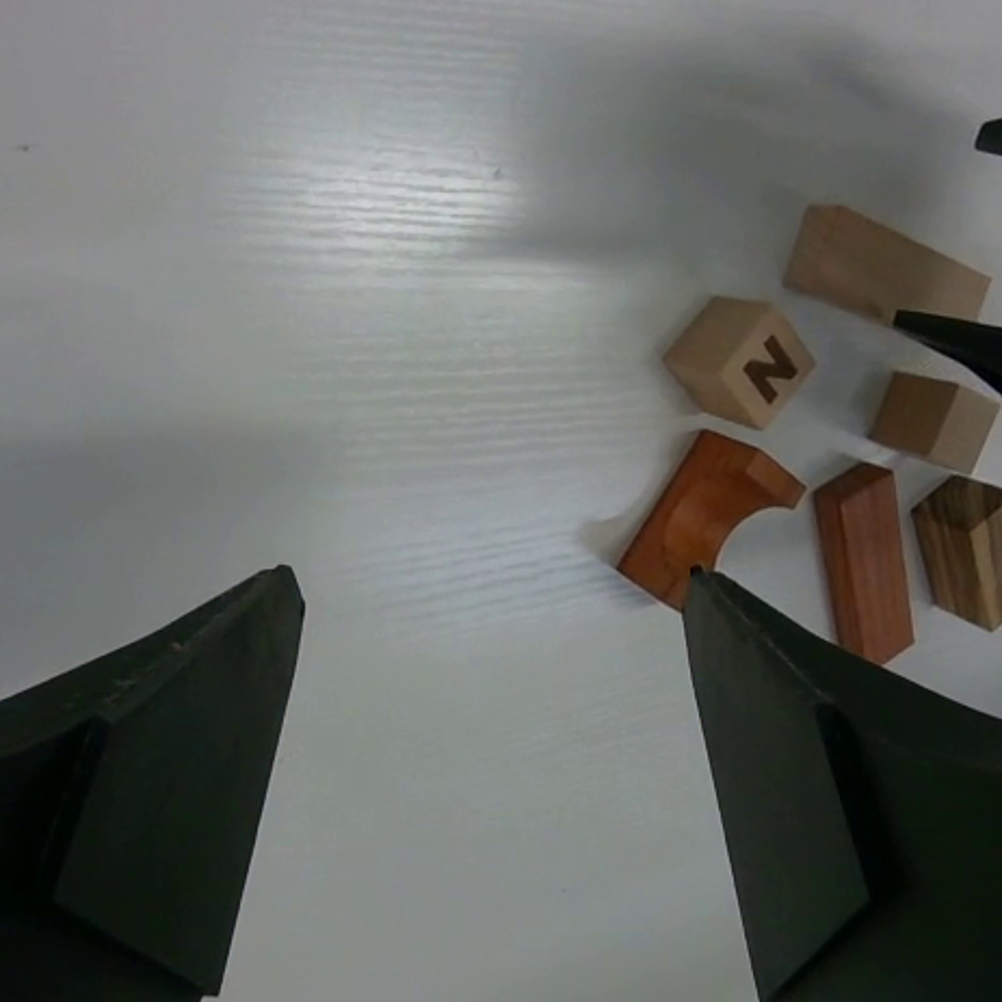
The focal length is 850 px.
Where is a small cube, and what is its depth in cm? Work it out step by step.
Position in the image: (741, 362)
Endpoints: (701, 407), (781, 313)
Span in pixels = sqrt((781 - 701)^2 + (407 - 313)^2) = 123 px
Physical span ≈ 4.1 cm
Distance from the camera = focal length * physical span / span in pixels = 850 * 4.1 / 123 = 28.3 cm
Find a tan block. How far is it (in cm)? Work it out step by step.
Position in the image: (855, 265)
Endpoints: (872, 317), (902, 236)
Span in pixels = sqrt((902 - 872)^2 + (317 - 236)^2) = 86 px
Physical span ≈ 3.0 cm
Distance from the camera = focal length * physical span / span in pixels = 850 * 3.0 / 86 = 29.7 cm
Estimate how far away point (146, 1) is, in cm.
19.4
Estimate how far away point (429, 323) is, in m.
0.245
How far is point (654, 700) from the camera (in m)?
0.328
